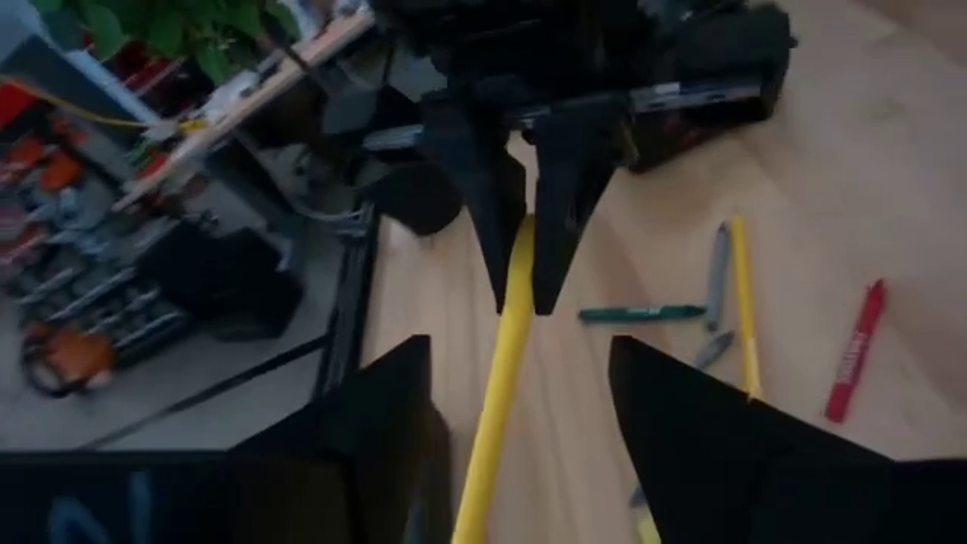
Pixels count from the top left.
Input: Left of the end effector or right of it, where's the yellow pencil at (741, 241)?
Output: right
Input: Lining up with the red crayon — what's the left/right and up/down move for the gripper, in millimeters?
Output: right by 181 millimetres, then down by 76 millimetres
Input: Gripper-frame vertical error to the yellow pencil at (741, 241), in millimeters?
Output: down by 35 millimetres
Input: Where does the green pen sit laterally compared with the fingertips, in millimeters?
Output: right by 106 millimetres
